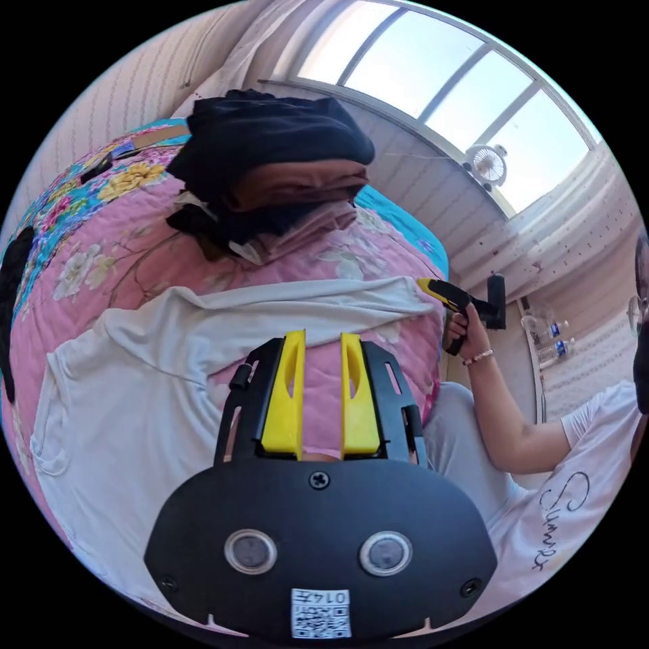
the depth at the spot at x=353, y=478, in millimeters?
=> About 46 mm
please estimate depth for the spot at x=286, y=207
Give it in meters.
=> About 0.267 m
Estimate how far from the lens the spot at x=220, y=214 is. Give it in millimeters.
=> About 255 mm
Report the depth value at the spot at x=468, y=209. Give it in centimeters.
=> About 96.4 cm
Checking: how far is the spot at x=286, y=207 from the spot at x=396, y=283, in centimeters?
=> About 31.2 cm
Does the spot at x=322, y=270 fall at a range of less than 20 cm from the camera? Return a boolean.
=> False
